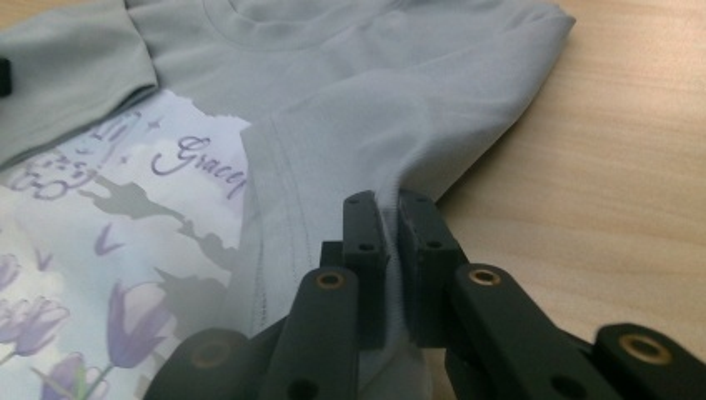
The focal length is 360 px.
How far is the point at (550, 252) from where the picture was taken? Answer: 0.121 m
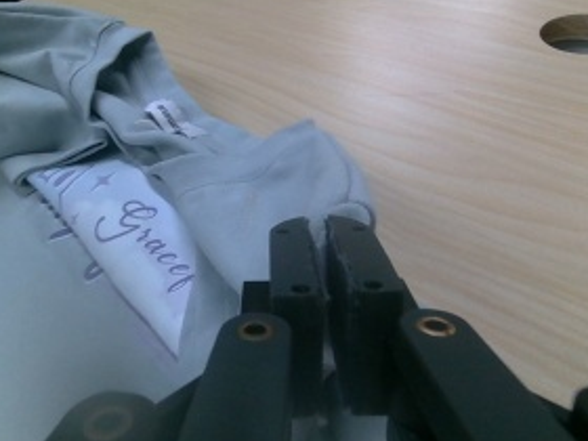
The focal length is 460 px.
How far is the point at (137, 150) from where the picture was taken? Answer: 0.248 m
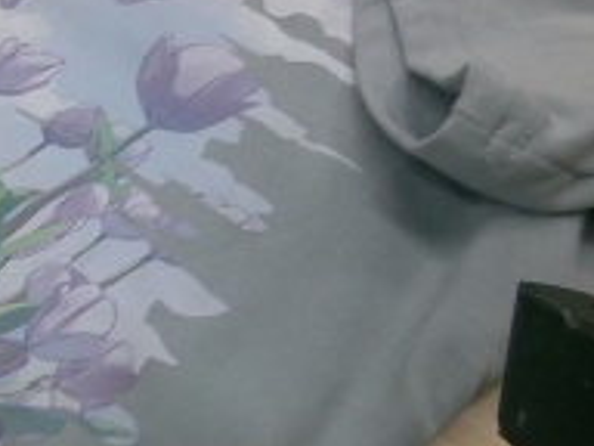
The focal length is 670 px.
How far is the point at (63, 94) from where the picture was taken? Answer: 0.183 m
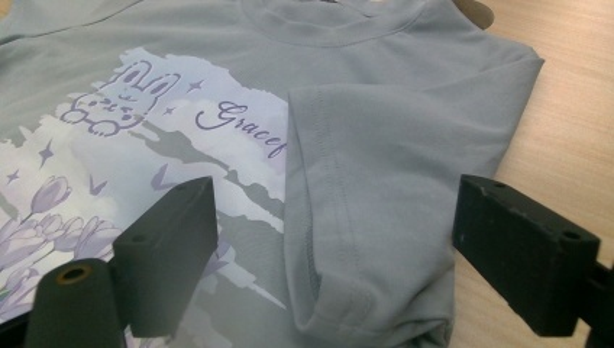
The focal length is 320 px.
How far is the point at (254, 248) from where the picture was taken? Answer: 0.149 m
